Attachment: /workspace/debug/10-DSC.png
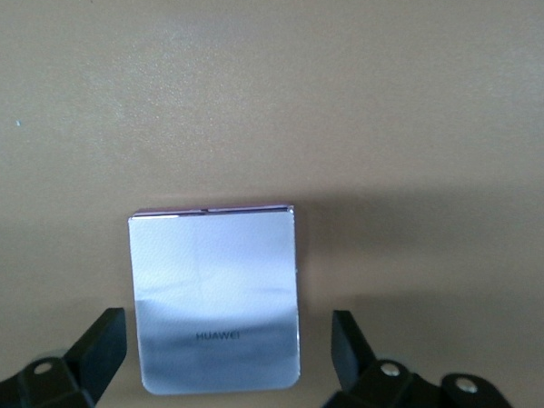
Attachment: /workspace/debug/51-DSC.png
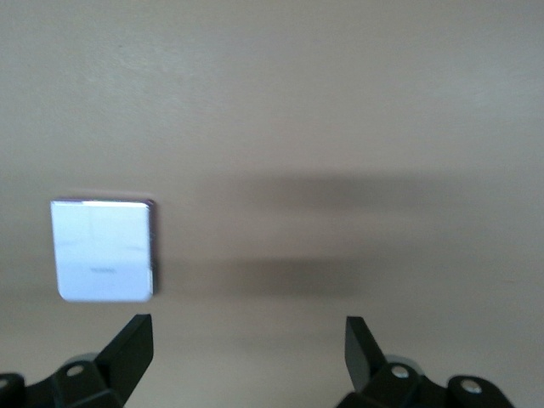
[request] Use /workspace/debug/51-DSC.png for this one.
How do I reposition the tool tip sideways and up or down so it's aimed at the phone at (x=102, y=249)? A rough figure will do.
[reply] 5 in left, then 0 in up
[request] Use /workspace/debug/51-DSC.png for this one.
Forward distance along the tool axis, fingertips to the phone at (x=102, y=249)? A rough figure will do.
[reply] approx. 4 in
